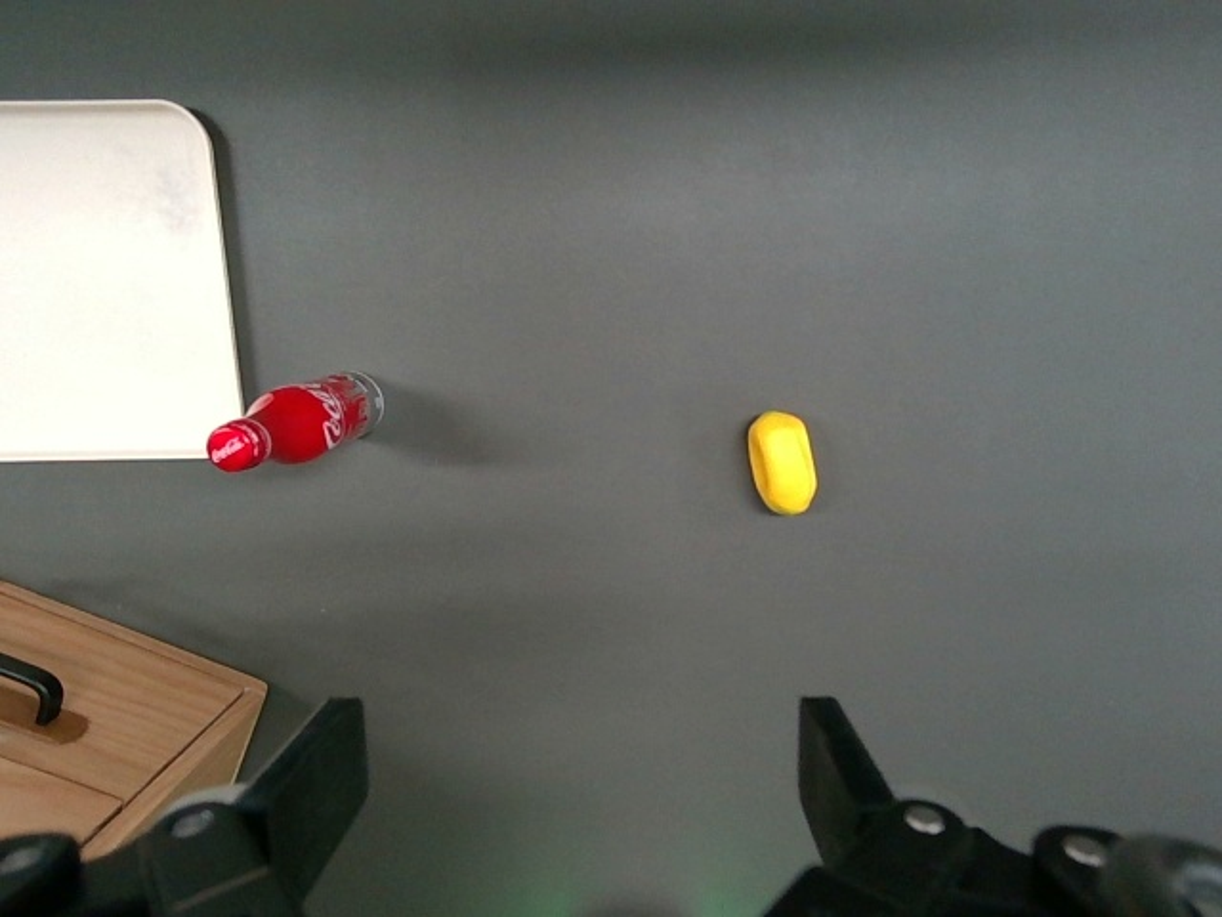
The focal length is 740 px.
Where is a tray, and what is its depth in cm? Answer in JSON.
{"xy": [96, 287], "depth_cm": 57.0}
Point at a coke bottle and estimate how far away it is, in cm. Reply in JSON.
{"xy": [291, 423], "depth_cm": 45.2}
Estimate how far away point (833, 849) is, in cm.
10.9
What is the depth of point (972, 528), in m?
0.613
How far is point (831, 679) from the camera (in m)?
0.640
